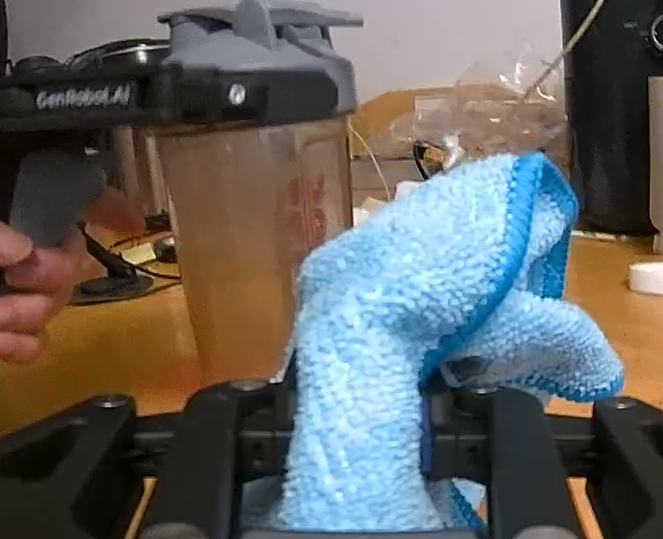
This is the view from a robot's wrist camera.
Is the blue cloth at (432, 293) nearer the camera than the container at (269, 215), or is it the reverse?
Should be the blue cloth.
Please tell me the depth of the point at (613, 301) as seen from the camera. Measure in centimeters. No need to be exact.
42 cm or so.
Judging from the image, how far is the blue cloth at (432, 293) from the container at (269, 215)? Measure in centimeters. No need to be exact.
It comes to 16 cm.
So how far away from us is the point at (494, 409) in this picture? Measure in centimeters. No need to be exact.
That's 9 cm.
